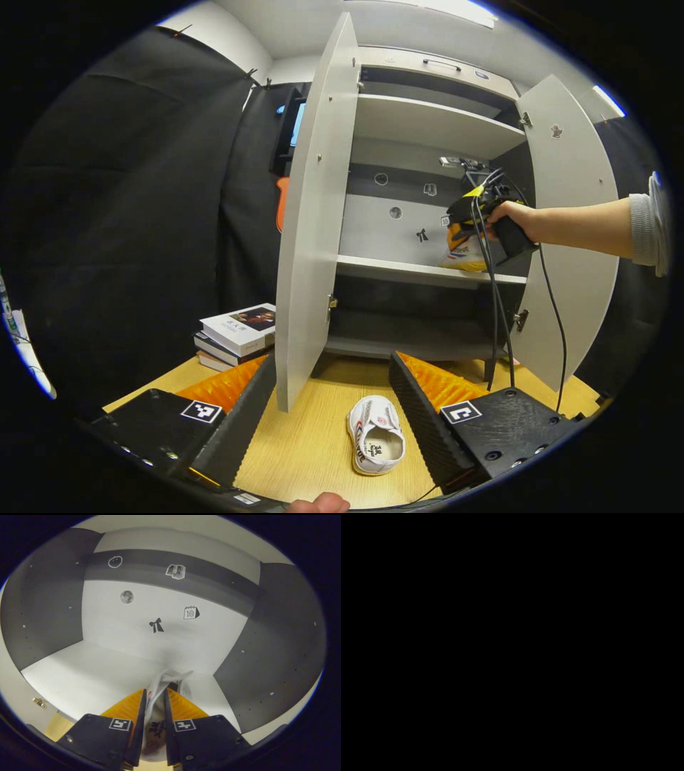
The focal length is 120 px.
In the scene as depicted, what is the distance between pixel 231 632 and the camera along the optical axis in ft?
0.926

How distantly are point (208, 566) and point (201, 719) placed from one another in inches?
12.15

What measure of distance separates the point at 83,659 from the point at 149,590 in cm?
26.3

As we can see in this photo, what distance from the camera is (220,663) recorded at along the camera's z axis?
0.338 metres

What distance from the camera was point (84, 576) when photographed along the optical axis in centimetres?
20.6

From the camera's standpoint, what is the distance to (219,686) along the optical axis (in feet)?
0.975

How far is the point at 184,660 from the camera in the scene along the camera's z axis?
34.2 centimetres

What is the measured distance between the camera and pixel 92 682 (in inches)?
7.01

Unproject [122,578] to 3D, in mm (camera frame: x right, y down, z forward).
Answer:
(-112, -186, 224)

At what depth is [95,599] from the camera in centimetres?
25.1

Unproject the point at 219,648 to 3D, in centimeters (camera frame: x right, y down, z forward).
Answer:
(14.5, 1.7, 31.0)

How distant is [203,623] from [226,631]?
73mm

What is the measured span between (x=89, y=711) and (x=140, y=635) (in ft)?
0.815

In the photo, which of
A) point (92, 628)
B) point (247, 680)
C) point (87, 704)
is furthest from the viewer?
point (92, 628)

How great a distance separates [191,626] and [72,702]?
31.8cm

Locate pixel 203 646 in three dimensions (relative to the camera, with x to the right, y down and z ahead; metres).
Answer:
(0.092, 0.011, 0.312)

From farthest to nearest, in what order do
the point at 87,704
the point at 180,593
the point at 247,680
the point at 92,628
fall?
the point at 92,628
the point at 180,593
the point at 247,680
the point at 87,704

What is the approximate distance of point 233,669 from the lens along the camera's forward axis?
10.42 inches

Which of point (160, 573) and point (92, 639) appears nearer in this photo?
point (160, 573)

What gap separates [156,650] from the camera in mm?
329

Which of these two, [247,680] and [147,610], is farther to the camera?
[147,610]

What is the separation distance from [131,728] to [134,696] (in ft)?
0.212

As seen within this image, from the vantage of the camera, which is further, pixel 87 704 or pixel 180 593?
pixel 180 593
